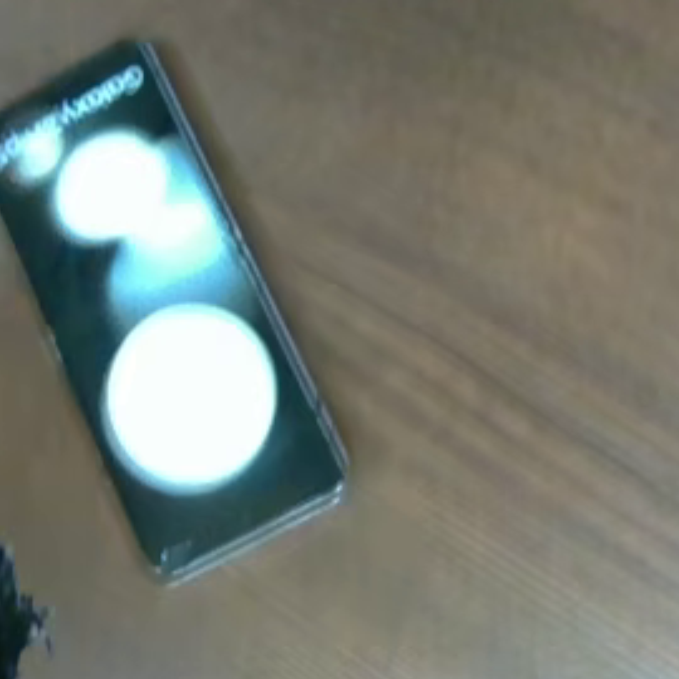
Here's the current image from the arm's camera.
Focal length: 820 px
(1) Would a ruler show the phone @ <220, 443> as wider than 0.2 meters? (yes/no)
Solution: no
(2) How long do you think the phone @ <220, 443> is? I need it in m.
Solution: 0.166 meters
